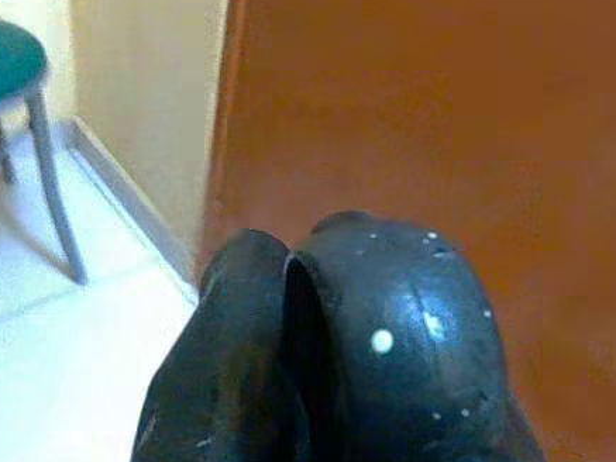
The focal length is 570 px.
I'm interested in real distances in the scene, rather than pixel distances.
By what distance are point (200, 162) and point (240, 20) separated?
0.288m

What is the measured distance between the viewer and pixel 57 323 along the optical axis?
949 millimetres

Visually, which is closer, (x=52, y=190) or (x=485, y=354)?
(x=485, y=354)

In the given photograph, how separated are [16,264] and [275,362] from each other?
1095 millimetres

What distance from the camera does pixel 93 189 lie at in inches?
48.13

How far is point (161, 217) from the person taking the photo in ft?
3.800

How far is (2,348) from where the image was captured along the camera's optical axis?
0.896 metres

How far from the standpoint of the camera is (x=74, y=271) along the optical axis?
1007mm

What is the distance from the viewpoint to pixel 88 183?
1.230m

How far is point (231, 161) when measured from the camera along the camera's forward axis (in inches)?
34.05

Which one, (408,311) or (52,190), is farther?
(52,190)

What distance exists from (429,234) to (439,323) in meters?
0.013

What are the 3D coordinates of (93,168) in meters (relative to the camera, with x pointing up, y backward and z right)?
(0.144, -1.280, -0.493)

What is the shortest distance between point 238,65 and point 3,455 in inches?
25.44

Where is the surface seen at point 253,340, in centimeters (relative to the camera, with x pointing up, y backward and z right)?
(-1.2, -6.5, -0.6)

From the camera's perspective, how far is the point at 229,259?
3.22 inches

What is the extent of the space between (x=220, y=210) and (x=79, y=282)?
317 millimetres

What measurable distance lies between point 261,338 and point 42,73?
0.885 metres

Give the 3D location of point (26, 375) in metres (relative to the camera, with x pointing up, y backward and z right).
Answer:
(-0.227, -0.874, -0.444)

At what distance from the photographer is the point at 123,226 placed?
1.163 meters
